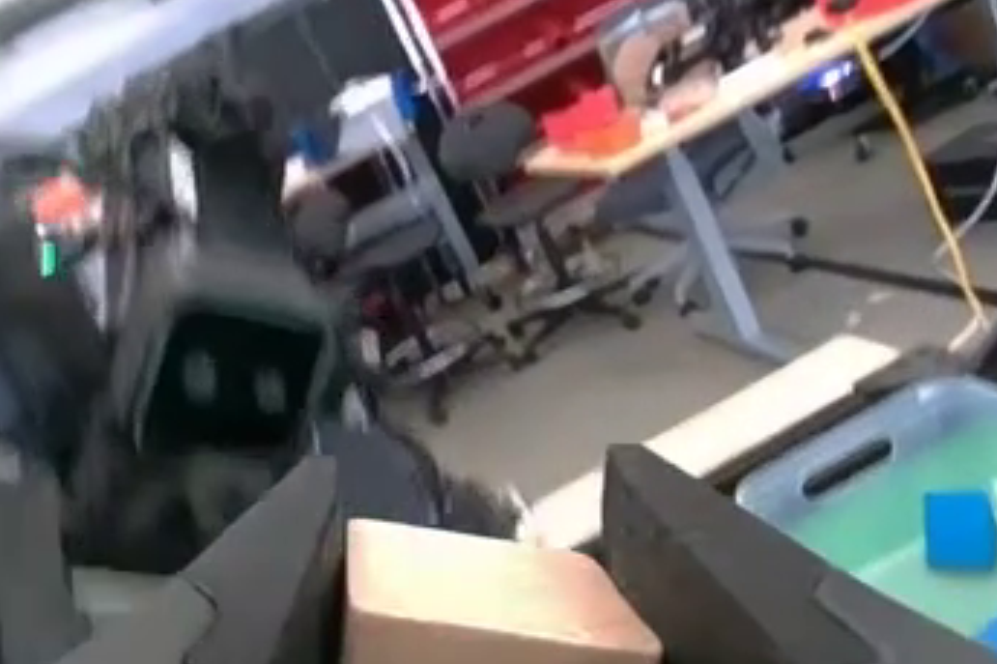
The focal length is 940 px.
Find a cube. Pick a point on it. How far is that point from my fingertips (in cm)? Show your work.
Where the fingertips would meet: pixel (458, 491), depth ≈ 10.9 cm
Cube: pixel (957, 511), depth ≈ 48.7 cm
Forward = object depth - fingertip depth = 48.7 - 10.9 = 37.8 cm
Right of the fingertips ≈ 29.9 cm
Down from the fingertips ≈ 7.6 cm
Straight-line distance = √(forward² + right² + down²) = √(37.8² + 29.9² + 7.6²) = 48.8 cm
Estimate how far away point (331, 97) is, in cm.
422.8
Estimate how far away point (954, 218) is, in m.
2.76
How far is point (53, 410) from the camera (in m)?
0.28
